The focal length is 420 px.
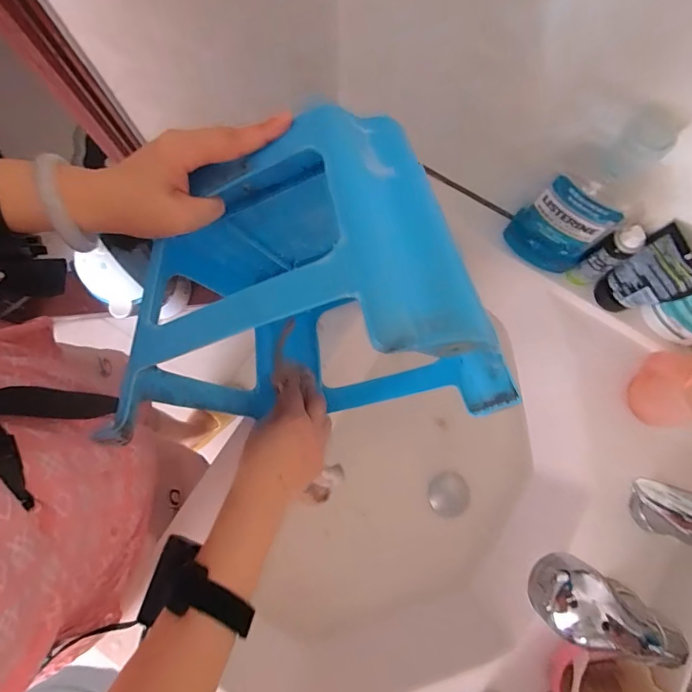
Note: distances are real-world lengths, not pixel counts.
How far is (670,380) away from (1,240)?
0.641m

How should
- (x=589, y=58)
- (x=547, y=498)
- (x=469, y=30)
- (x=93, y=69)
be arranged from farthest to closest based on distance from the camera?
(x=547, y=498) → (x=93, y=69) → (x=469, y=30) → (x=589, y=58)

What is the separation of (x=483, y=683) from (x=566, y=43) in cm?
61.1

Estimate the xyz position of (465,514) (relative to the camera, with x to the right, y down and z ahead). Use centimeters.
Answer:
(16.9, 24.0, 61.0)

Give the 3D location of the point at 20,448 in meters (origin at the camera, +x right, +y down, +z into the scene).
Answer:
(-0.245, 0.077, 0.319)

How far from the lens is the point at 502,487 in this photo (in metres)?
0.603

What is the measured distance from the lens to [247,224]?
1.304 ft

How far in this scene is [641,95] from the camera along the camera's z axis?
0.332 m

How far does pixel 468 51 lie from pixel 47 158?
353 millimetres

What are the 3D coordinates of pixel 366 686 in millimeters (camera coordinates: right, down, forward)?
(22, 384, 487)

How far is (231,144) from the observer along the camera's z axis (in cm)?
29.1

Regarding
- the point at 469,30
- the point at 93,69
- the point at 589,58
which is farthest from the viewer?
the point at 93,69

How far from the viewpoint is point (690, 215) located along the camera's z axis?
407 mm

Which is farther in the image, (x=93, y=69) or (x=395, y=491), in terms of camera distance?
(x=395, y=491)

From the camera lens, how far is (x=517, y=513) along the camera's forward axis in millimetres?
576

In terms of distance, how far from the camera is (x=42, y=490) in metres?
0.326

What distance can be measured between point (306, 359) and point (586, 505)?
39.8 centimetres

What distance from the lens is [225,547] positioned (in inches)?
13.93

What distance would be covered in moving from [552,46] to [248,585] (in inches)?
19.41

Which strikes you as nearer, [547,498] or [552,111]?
[552,111]

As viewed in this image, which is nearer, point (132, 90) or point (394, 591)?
point (132, 90)

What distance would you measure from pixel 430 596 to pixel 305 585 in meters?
0.174

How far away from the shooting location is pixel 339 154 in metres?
0.271
